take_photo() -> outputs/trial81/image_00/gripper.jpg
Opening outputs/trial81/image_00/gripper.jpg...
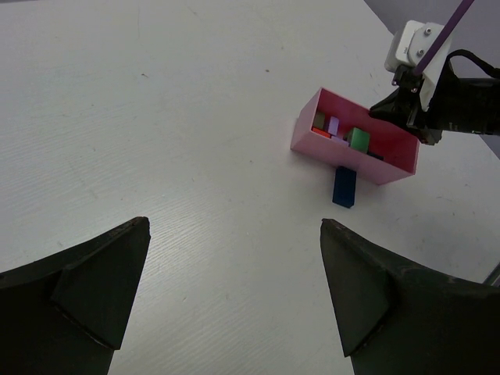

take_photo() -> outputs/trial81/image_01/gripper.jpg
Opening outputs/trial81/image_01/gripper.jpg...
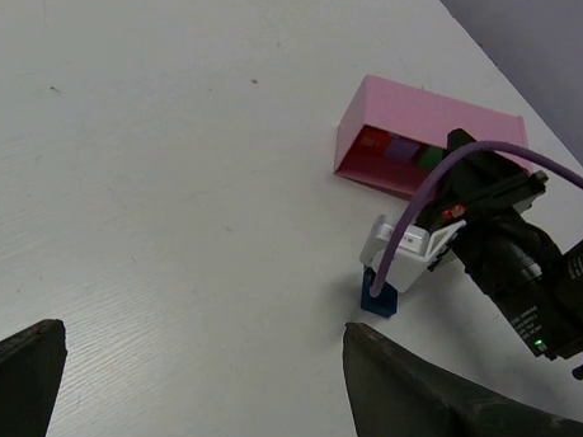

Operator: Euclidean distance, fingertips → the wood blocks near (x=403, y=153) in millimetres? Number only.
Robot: 393
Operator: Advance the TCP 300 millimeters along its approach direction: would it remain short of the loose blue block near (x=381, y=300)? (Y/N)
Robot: N.
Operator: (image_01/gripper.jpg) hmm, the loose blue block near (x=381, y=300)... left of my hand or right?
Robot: right
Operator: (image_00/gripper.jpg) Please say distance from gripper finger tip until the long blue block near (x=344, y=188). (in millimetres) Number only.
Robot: 345
